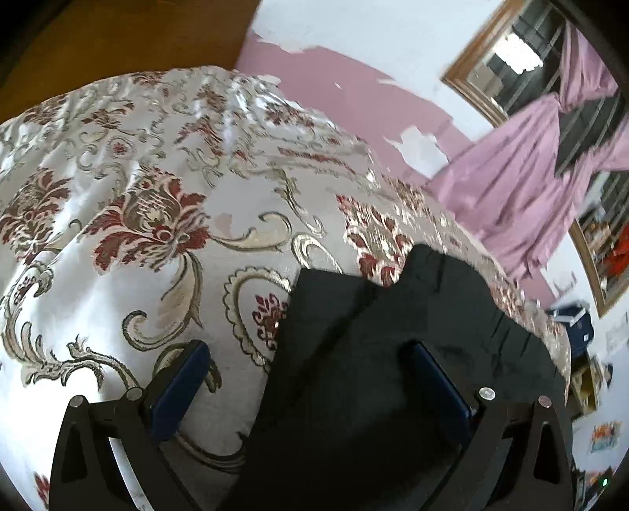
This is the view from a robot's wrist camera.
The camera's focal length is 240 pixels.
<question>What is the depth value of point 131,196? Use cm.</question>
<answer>The depth is 18.9 cm.</answer>
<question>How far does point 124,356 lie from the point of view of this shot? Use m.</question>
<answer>The depth is 0.089 m.</answer>
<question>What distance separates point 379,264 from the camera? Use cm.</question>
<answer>26.2 cm, roughly.</answer>
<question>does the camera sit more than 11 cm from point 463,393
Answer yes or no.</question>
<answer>No.</answer>
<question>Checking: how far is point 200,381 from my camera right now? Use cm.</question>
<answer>About 9.5 cm.</answer>
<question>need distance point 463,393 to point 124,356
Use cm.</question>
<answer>Looks like 14.9 cm.</answer>
